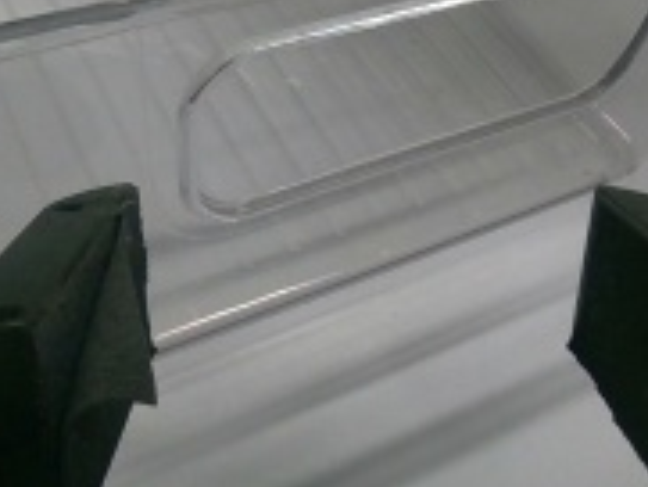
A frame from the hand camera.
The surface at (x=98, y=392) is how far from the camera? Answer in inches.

3.4 inches

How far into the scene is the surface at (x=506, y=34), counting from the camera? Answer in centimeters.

21.4 centimeters

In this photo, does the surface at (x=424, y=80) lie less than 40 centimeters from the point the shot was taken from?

Yes

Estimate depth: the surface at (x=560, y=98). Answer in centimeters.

20.1 centimeters

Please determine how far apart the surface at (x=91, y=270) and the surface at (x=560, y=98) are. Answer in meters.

0.149 meters

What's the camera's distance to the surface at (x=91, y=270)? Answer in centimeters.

8.6 centimeters

